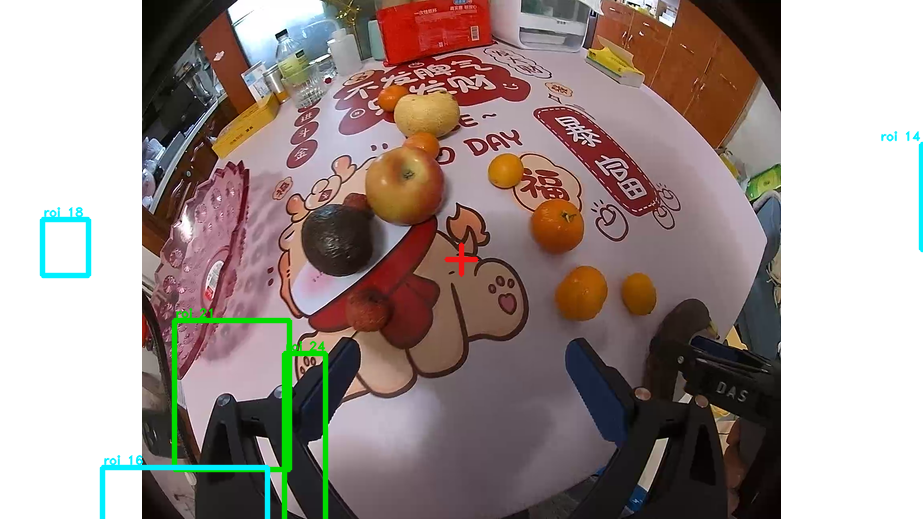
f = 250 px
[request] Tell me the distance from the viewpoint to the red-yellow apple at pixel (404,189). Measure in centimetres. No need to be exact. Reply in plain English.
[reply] 17 cm, roughly.
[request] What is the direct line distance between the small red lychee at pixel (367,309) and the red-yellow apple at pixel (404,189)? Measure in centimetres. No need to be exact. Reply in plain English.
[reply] ~9 cm
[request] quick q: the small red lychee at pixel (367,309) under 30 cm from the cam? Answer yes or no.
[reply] yes
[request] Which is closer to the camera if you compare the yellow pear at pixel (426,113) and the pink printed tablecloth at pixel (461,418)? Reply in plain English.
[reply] Pretty sure it's the pink printed tablecloth.
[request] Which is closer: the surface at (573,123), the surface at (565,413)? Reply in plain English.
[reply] The surface at (565,413) is in front.
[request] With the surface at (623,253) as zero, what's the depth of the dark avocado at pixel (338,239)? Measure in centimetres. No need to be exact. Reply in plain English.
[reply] -4 cm, approximately.
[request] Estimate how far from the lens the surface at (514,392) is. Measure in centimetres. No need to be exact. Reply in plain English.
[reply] The depth is 16 cm.
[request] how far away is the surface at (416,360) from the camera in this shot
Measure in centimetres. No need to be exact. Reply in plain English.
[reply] 17 cm, roughly.
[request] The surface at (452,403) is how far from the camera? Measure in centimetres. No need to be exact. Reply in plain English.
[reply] Approximately 16 cm.
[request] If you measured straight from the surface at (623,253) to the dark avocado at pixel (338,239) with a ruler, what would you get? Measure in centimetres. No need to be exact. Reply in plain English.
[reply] About 24 cm, straight-line.
